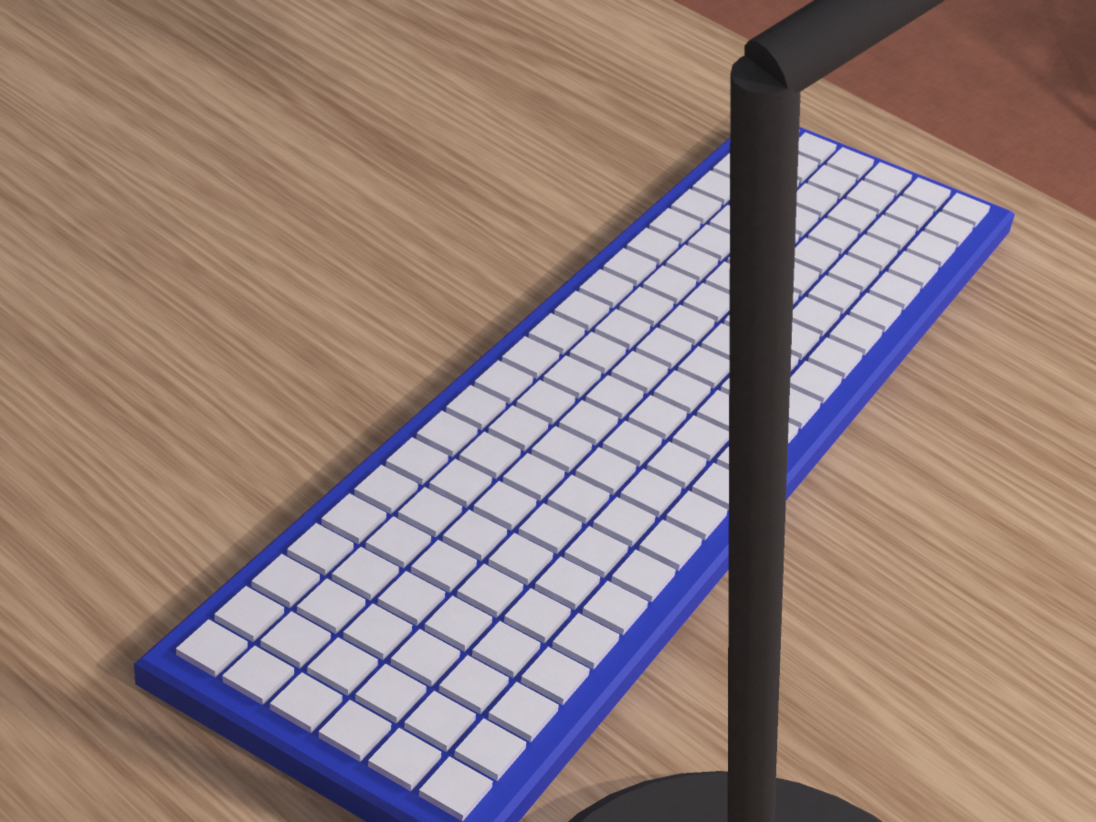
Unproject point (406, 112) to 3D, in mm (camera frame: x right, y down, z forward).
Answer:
(-66, -139, 909)

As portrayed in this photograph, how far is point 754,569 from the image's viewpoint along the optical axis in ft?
1.362

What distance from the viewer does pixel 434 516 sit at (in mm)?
680

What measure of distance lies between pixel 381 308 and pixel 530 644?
206mm

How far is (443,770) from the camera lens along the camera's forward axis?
0.595 meters

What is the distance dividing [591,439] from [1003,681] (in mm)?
170

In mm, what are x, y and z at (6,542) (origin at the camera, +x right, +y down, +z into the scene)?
(-187, 45, 675)

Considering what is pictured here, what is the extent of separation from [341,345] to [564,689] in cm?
20.8

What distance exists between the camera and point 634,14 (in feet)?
3.284

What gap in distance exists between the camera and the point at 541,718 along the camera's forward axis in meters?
0.614

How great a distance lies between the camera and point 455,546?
67.3 cm

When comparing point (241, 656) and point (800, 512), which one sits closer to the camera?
point (241, 656)

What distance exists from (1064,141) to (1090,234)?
1.662 metres

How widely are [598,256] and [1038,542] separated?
0.708 feet

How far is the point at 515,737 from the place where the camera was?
23.91 inches

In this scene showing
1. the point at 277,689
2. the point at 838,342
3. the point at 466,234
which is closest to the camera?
the point at 277,689

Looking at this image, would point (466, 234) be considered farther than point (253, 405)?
Yes

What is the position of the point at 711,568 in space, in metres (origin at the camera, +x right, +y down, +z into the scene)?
(0.057, 0.055, 0.678)

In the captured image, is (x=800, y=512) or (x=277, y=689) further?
(x=800, y=512)

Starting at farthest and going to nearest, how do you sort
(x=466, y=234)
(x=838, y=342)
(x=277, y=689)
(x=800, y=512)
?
(x=466, y=234)
(x=838, y=342)
(x=800, y=512)
(x=277, y=689)

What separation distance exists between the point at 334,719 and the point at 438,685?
0.122 ft

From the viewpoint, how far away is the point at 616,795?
0.595 metres

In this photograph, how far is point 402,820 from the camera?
58.5 centimetres
